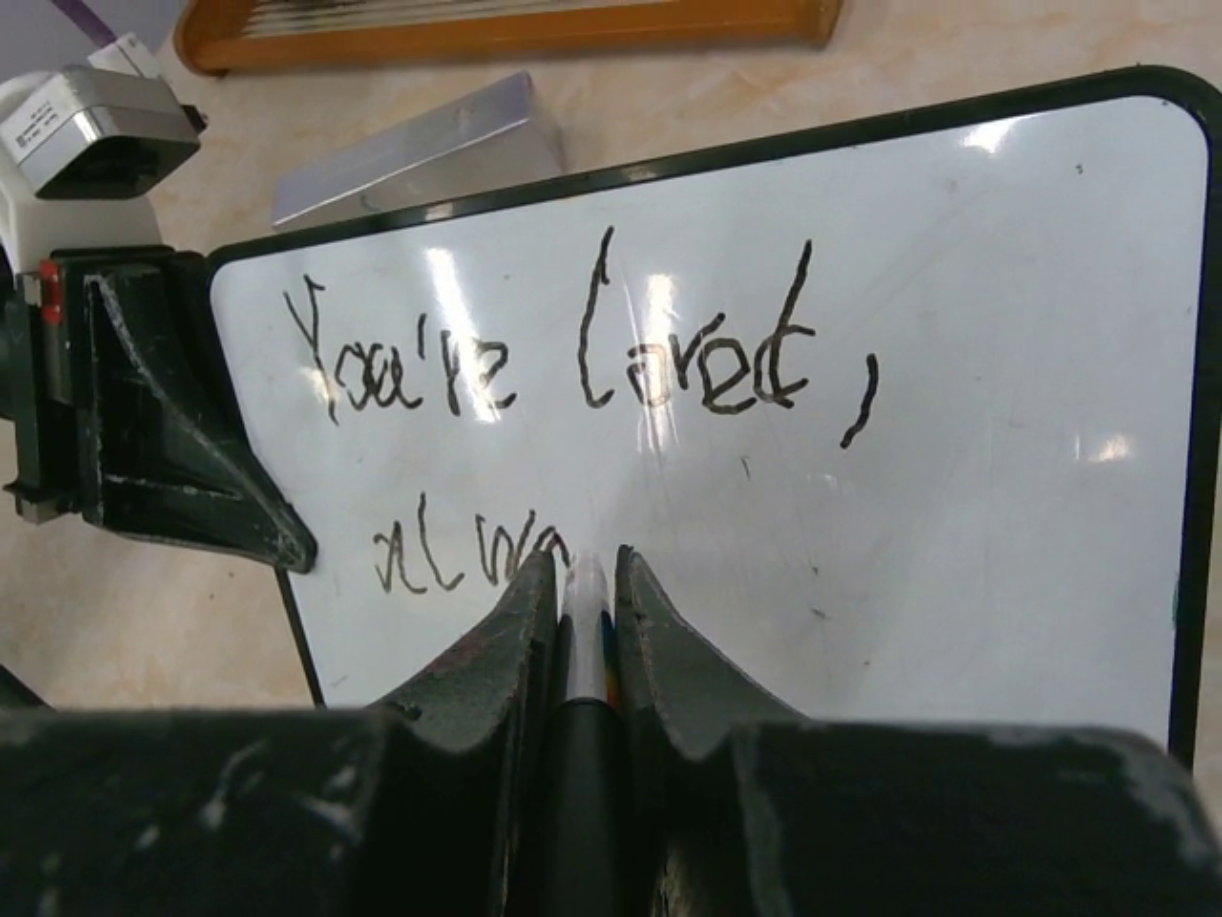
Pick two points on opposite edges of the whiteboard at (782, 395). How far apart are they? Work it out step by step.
Physical size ≈ 28.9 cm
Edge pixels: (229, 370), (1193, 414)
Size in the image = √((1193 - 229)² + (414 - 370)²) = 965 px
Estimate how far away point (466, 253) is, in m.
0.220
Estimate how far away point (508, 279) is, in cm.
21.8
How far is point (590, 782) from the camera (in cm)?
8.0
